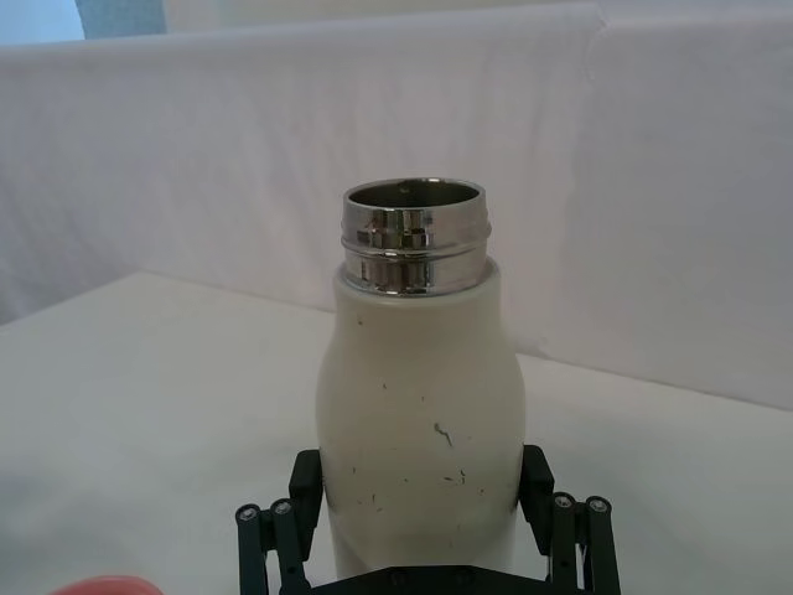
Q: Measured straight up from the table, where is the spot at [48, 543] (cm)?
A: Its height is 0.0 cm.
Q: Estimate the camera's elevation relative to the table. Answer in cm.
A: The camera is at 25.2 cm.
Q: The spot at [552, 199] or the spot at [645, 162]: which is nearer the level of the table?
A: It's the spot at [552, 199].
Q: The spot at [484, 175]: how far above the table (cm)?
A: Its height is 17.6 cm.
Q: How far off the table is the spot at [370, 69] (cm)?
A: It's 26.5 cm up.
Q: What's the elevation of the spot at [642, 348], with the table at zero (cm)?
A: It's 3.3 cm up.
